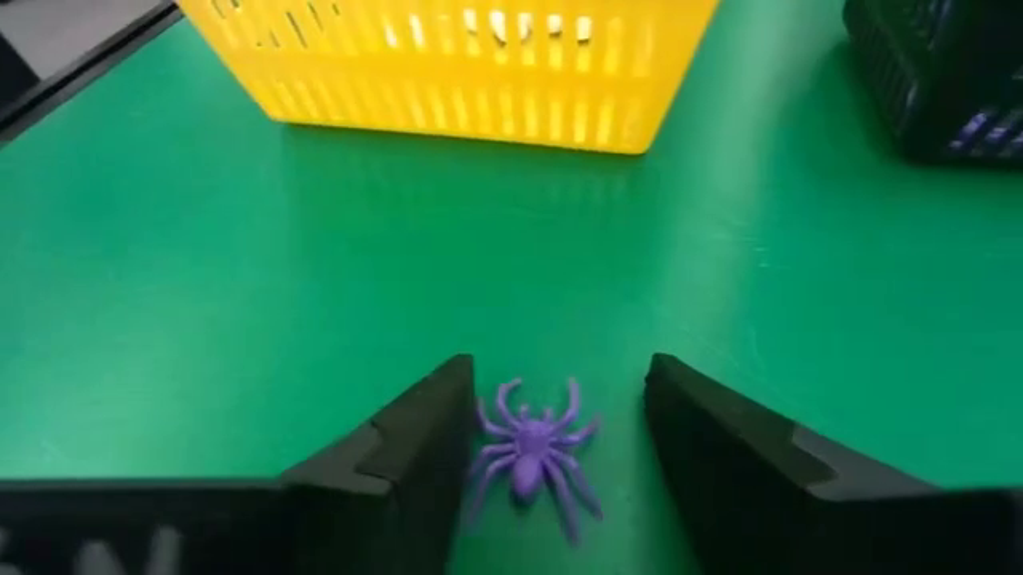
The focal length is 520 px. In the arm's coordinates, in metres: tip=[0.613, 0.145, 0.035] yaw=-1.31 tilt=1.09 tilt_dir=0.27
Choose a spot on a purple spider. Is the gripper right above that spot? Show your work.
Purple spider: at (536, 452)
Where the gripper would land: (566, 381)
Gap right in the picture ≈ -0.007 m
Gap up in the picture ≈ -0.017 m
Picture right, in the arm's axes = (cos(yaw), sin(yaw)) = (cos(-1.31), sin(-1.31)) = (0.258, -0.966)
Picture up, in the arm's axes = (-sin(yaw), cos(yaw)) = (0.966, 0.258)
Move = gap right * picture right + gap up * picture up = -0.007 * (0.258, -0.966) + (-0.017) * (0.966, 0.258) = (-0.018, 0.002) m
New position = tip + move = (0.613, 0.145) + (-0.018, 0.002) = (0.595, 0.147) m
Length of the move = sqrt((-0.018)^2 + 0.002^2) = 0.018 m
Lined up (within 0.02 m)? 0.018 < 0.02, so yes
